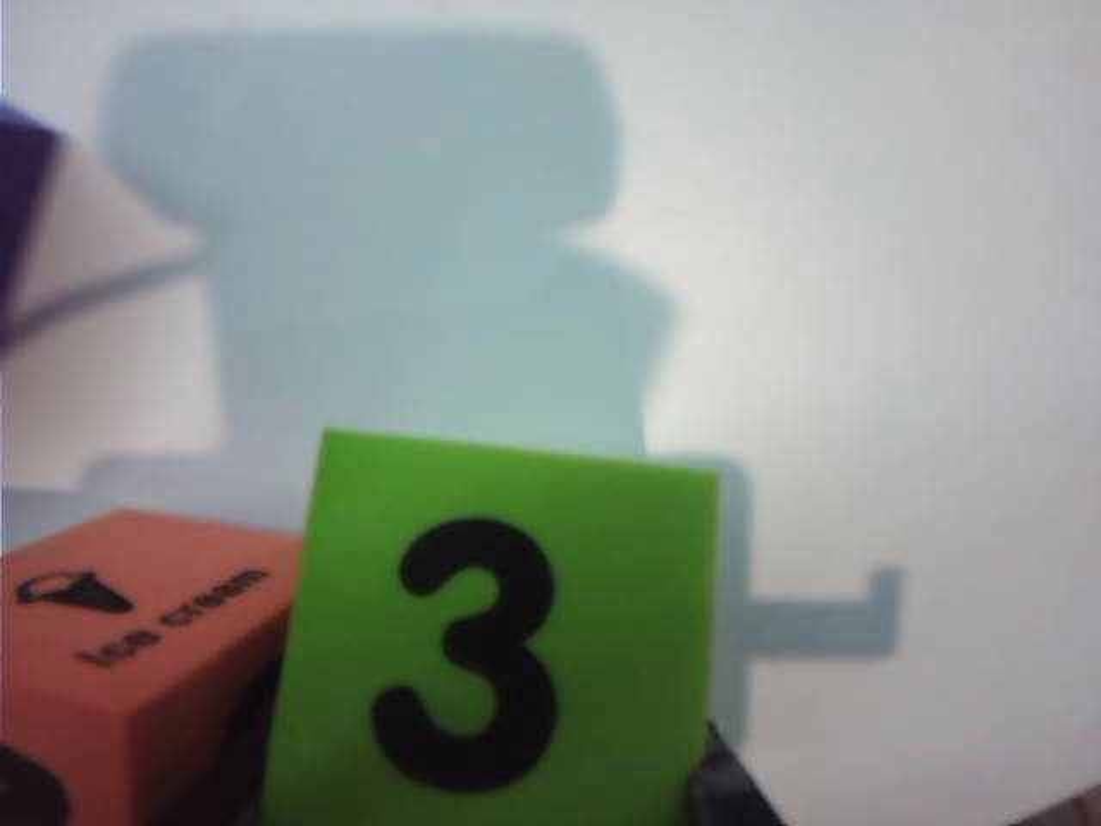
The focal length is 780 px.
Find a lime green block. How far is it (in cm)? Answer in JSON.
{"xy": [499, 646], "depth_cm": 9.0}
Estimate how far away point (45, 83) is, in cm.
12.7
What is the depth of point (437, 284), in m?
0.136
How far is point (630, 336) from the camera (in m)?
0.139
